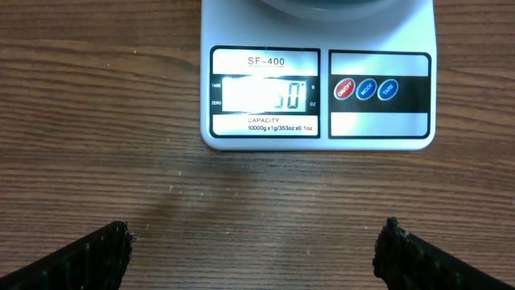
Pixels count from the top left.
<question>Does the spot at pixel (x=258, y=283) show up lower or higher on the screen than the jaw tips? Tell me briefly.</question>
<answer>In the shot, the spot at pixel (x=258, y=283) appears lower than the jaw tips.</answer>
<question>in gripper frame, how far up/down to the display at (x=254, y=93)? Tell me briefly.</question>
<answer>Go 1.2 inches up.</answer>
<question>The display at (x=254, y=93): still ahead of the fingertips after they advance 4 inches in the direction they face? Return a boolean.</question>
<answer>false</answer>
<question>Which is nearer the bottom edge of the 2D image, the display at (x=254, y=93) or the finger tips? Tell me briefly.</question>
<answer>The finger tips are nearer the bottom of the 2D image than the display at (x=254, y=93).</answer>
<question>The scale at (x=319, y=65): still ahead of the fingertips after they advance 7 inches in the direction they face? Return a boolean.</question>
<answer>false</answer>
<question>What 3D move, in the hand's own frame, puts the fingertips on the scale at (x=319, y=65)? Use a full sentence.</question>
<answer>Move the gripper 1.5 inches to the right, 1.8 inches up and 3.8 inches forward.</answer>
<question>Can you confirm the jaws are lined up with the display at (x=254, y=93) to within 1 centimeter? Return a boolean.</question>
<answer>false</answer>
